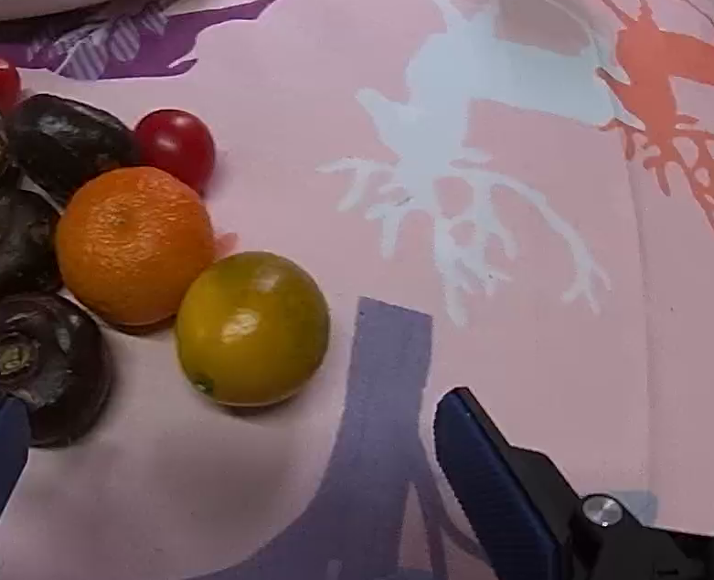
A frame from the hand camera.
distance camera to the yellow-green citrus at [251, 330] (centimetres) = 13
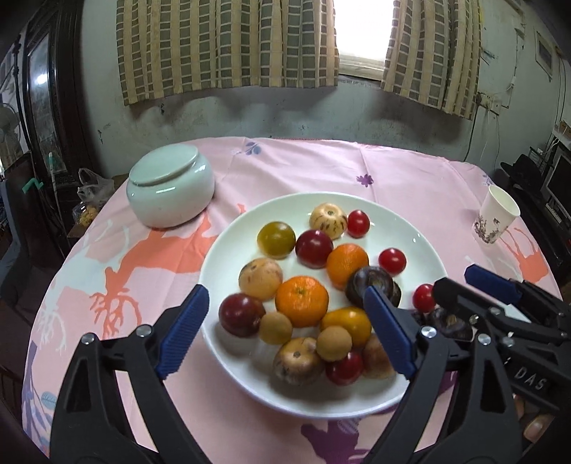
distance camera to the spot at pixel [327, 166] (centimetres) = 38
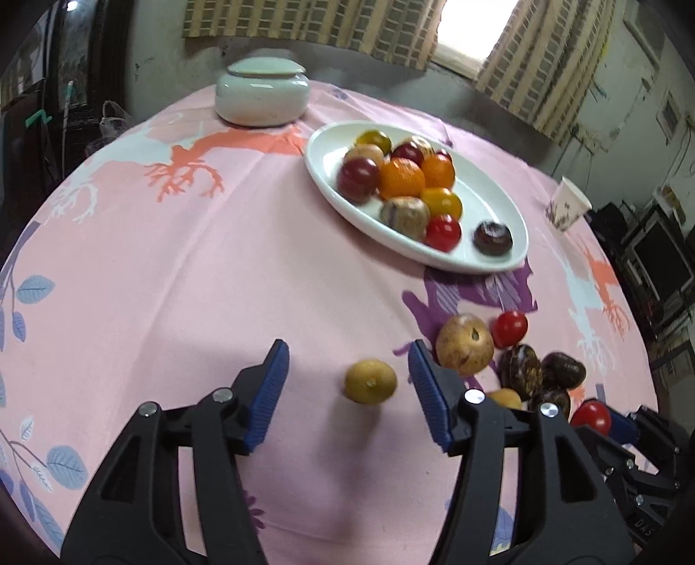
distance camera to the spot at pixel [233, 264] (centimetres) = 17
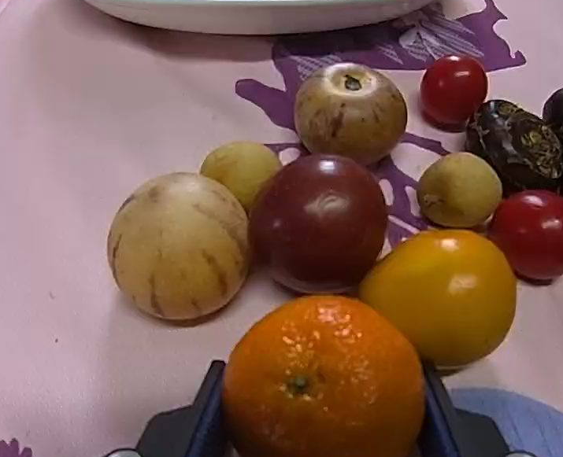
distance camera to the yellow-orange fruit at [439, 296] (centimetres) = 11
